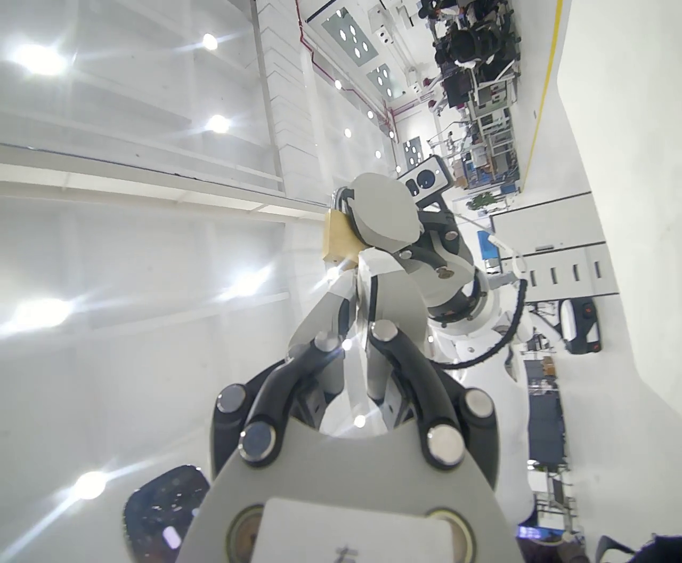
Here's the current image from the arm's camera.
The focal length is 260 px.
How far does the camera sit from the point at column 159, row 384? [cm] 232.5 cm
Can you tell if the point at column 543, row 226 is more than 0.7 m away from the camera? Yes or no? Yes
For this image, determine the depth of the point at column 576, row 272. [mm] 1712 mm
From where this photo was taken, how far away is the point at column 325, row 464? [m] 0.065 m
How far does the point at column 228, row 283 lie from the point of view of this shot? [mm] 3124 mm
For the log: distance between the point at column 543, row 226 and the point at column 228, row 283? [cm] 319.8 cm
